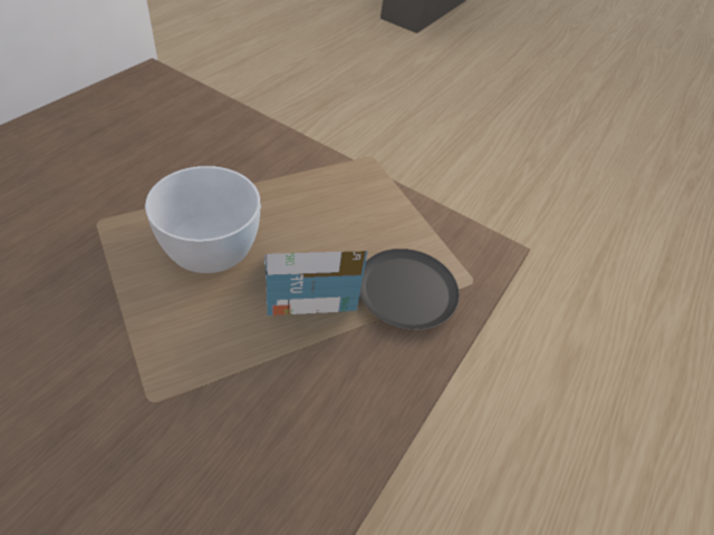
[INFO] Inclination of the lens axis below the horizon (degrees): 49 deg
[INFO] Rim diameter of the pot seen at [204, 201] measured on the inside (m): 0.140 m
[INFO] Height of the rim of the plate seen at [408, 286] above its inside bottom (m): 0.008 m
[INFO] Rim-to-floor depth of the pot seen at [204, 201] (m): 0.077 m
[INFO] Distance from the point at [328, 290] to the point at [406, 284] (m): 0.133 m
